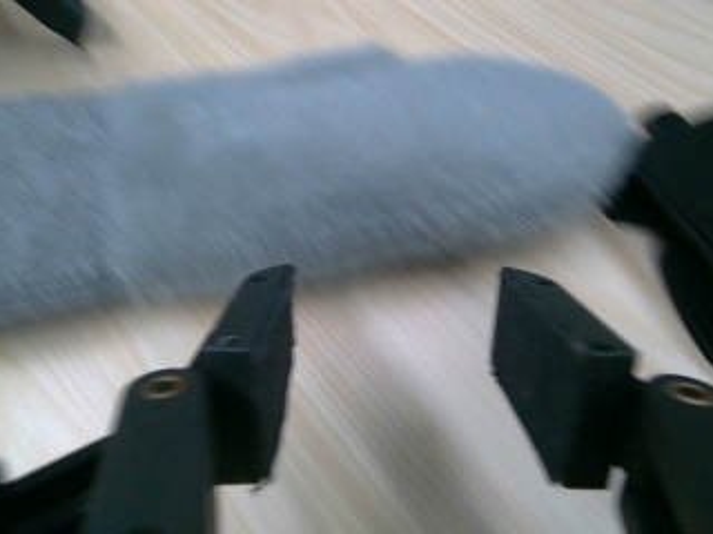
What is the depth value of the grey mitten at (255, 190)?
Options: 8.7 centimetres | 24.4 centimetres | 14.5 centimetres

14.5 centimetres

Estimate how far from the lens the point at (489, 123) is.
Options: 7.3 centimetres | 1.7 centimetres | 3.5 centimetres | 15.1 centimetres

15.1 centimetres

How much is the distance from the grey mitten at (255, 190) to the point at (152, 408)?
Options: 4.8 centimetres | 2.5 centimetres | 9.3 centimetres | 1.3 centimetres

9.3 centimetres

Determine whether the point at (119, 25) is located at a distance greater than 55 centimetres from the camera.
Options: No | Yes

No

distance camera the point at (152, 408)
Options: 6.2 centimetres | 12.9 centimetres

6.2 centimetres

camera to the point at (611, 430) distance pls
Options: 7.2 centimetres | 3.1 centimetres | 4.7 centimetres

7.2 centimetres

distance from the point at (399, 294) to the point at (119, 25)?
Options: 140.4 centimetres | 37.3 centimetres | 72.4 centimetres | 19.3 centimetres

19.3 centimetres

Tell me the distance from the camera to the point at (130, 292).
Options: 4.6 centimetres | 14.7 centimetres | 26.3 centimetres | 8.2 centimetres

14.7 centimetres

